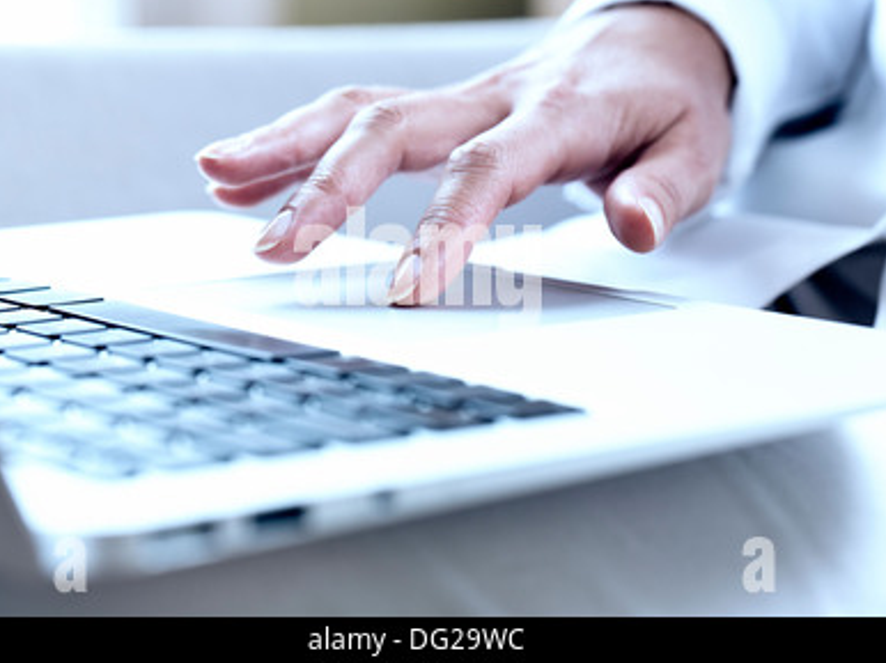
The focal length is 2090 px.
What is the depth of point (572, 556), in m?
0.46
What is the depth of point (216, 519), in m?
0.40
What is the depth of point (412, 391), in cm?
45.8
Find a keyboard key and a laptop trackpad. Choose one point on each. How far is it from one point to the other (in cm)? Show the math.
Keyboard key: at (196, 331), depth ≈ 50.8 cm
Laptop trackpad: at (407, 324), depth ≈ 54.1 cm
Gap across the image ≈ 5.1 cm
Depth gap = 54.1 - 50.8 = 3.3 cm
Total distance = √(gap across the image² + depth gap²) = √(5.1² + 3.3²) = 6.1 cm
